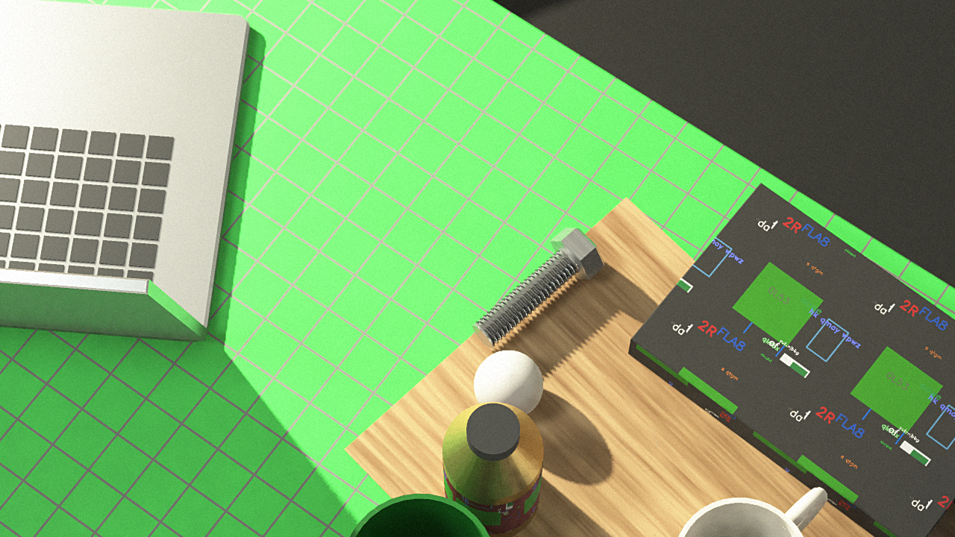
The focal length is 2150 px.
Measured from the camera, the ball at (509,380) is 1.30 m away.
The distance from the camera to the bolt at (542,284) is 1.34 m.
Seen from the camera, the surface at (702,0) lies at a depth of 2.32 m.
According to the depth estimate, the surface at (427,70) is 1.43 m from the camera.
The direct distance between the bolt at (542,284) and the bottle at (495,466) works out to 0.17 m.
